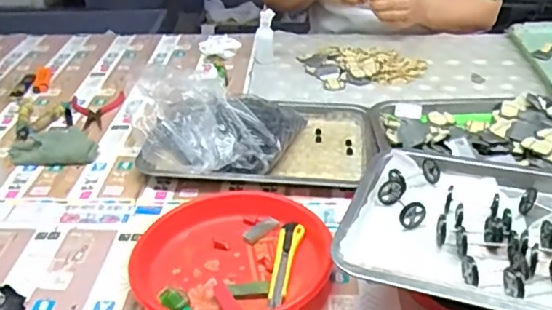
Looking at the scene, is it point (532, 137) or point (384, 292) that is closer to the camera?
point (384, 292)

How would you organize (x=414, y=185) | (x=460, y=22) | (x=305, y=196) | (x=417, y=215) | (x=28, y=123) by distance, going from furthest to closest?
(x=460, y=22) > (x=28, y=123) > (x=305, y=196) > (x=414, y=185) > (x=417, y=215)

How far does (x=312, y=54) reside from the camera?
103.9 centimetres

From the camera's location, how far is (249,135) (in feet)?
2.279

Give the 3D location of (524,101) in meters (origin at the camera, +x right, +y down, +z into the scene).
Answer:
(0.363, -0.078, 0.811)

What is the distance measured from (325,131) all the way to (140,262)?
34.4 cm

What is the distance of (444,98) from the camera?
870 mm

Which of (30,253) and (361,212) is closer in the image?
(361,212)

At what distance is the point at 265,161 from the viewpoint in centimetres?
69.7

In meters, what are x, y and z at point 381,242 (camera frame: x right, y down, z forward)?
(0.096, 0.080, 0.507)

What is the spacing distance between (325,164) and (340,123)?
0.345ft

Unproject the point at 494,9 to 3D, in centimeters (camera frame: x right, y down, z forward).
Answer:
(46.8, -31.0, 119.0)

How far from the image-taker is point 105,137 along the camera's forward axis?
0.822 m

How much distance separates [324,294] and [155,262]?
181 mm

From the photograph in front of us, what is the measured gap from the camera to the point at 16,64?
1072mm

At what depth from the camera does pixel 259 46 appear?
3.369ft

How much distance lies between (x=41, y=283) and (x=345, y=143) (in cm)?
41.9

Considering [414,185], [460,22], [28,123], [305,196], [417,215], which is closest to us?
[417,215]

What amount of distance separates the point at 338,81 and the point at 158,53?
1.249ft

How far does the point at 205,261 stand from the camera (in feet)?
1.906

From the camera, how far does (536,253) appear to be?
0.469 meters

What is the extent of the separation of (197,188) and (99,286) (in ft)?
0.622

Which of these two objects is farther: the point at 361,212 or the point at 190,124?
the point at 190,124
